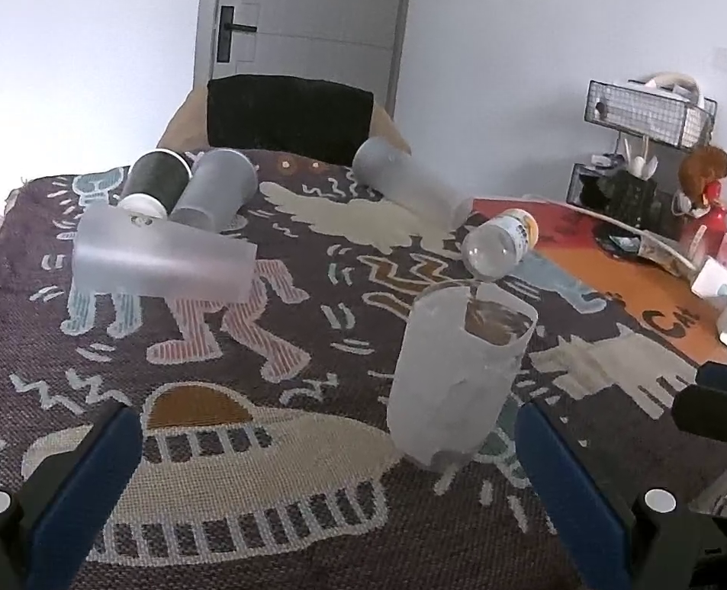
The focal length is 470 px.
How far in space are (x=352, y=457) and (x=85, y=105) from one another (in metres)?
1.861

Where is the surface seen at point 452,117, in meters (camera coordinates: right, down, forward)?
(0.341, -0.659, 1.644)

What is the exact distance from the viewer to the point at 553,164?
1227 mm

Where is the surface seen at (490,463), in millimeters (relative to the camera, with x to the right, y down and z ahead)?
(85, 110, 288)

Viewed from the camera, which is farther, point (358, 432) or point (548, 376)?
point (548, 376)

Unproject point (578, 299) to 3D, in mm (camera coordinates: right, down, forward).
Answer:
(259, 7, 523)

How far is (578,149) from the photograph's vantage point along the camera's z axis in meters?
1.134

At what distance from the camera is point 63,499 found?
67 mm

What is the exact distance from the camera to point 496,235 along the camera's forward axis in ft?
1.672

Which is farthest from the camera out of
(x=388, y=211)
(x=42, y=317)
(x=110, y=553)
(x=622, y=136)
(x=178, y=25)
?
(x=178, y=25)

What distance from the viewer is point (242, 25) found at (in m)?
1.609

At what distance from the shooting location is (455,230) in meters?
0.671

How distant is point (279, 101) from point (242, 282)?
55.5 centimetres

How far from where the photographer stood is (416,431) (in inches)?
10.23

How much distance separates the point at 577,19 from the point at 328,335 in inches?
46.83

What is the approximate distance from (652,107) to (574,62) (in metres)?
0.433

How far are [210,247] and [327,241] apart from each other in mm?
206

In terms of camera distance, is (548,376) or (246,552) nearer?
(246,552)

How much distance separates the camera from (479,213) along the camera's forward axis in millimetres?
735

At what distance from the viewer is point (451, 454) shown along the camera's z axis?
26.9cm

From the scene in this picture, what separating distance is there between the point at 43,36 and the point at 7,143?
47.0 centimetres

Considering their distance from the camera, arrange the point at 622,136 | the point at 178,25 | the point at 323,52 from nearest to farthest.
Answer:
1. the point at 622,136
2. the point at 178,25
3. the point at 323,52
